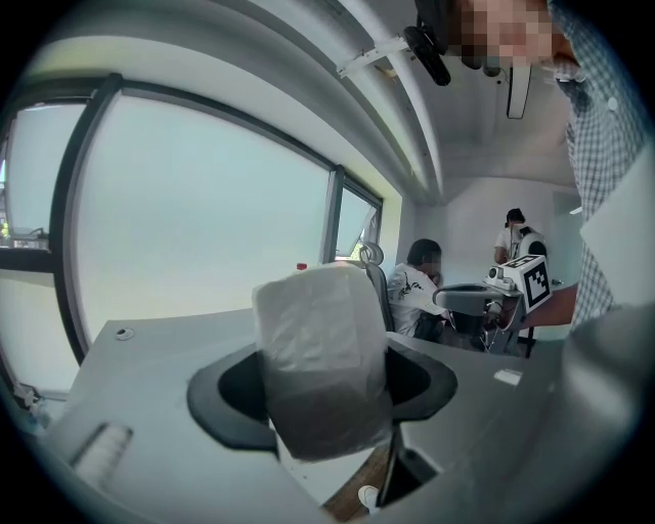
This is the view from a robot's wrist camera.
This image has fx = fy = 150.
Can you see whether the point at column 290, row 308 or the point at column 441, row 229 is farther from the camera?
the point at column 441, row 229
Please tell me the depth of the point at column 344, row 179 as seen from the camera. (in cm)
131.8 centimetres
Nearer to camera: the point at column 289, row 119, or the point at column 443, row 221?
the point at column 289, row 119
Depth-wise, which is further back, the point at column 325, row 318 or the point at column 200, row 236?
the point at column 200, row 236
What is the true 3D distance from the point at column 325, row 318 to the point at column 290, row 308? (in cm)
2.2 centimetres
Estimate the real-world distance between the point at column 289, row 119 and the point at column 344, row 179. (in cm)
72.6 centimetres
